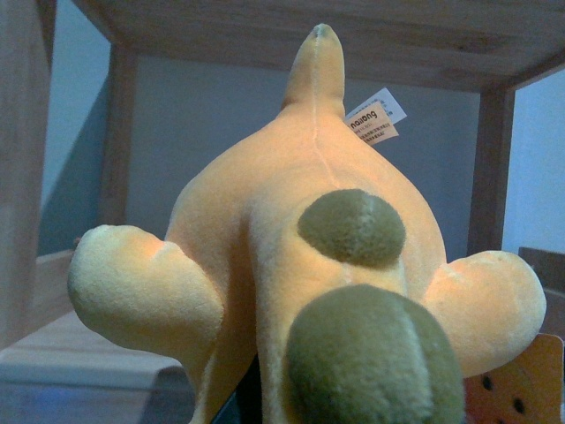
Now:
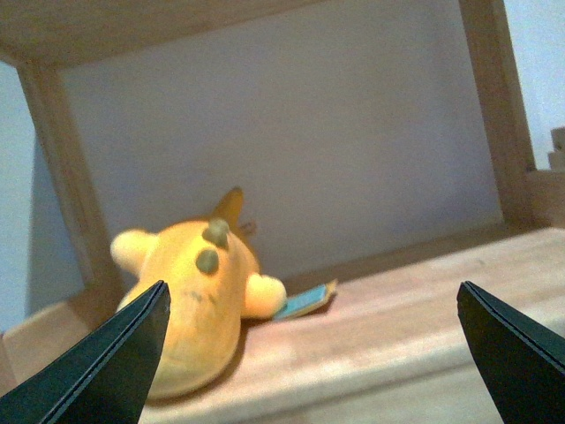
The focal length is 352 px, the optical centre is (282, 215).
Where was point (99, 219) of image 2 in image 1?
[125, 189]
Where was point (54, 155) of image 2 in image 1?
[111, 123]
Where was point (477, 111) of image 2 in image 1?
[467, 208]
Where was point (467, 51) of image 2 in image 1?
[474, 158]
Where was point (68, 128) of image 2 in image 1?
[129, 104]
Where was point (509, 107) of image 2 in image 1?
[493, 215]
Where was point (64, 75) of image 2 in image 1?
[142, 60]
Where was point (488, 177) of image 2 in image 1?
hidden
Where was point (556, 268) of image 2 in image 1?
hidden
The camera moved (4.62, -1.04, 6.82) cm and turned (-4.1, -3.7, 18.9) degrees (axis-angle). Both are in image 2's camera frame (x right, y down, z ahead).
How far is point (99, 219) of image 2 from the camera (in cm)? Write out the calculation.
Same point in image 1: (125, 189)
Lens distortion: small
With the camera's turn undone = (125, 189) rotated by (4.1, 3.7, -18.9) degrees = (147, 213)
Shift in x = 147 - 99 = 48 px
Pixels from centre = 147 - 282 = -135 px
Depth = (focal length * move right - pixels from centre * move ahead) / shift = (352 * 4.62 - (-135) * 6.82) / 48 = (1626.24 - (-920.7)) / 48 = 2546.94 / 48 = 53.1 cm
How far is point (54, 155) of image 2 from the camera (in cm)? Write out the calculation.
Same point in image 1: (111, 123)
Lens distortion: small
With the camera's turn undone = (111, 123) rotated by (4.1, 3.7, -18.9) degrees = (112, 156)
Shift in x = 112 - 54 = 58 px
Pixels from centre = 112 - 282 = -170 px
Depth = (focal length * move right - pixels from centre * move ahead) / shift = (352 * 4.62 - (-170) * 6.82) / 58 = (1626.24 - (-1159.4)) / 58 = 2785.64 / 58 = 48.0 cm
